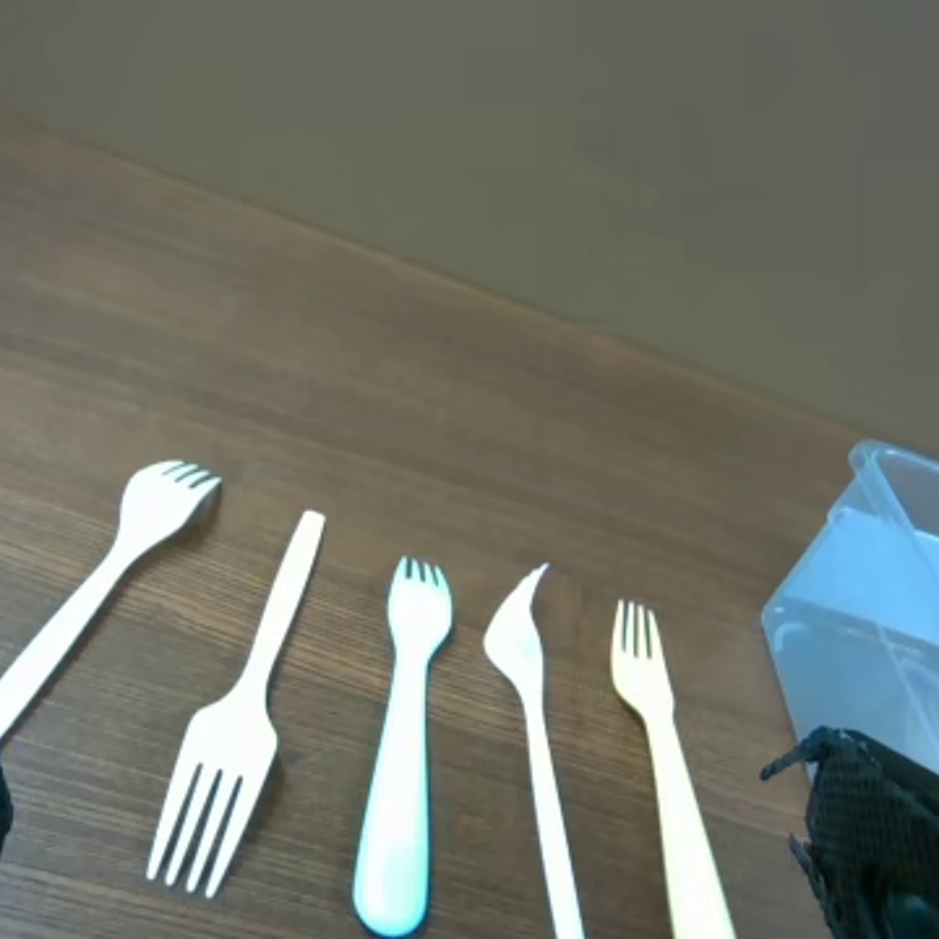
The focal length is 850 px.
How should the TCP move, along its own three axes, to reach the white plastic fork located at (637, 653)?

9.6 cm to the right / 15.5 cm down / 21.8 cm forward

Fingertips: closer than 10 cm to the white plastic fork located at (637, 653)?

No

